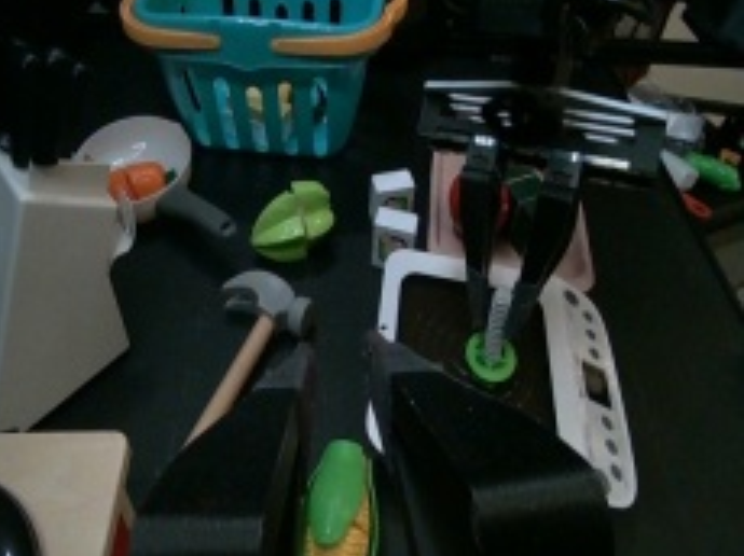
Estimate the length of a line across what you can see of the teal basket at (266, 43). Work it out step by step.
Actual size ≈ 22.1 cm
Opposite edges: (128, 31), (370, 51)
Size in the image = sqrt((370 - 128)^2 + (51 - 31)^2) = 243 px
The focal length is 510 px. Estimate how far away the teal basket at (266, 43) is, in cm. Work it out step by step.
Depth = focal length * actual size / size in the image = 510 * 22.1 / 243 = 46.4 cm
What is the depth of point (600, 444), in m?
0.333
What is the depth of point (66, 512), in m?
0.217
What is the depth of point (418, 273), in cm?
41.6
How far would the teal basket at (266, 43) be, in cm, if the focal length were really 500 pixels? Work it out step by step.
Depth = focal length * actual size / size in the image = 500 * 22.1 / 243 = 45.5 cm
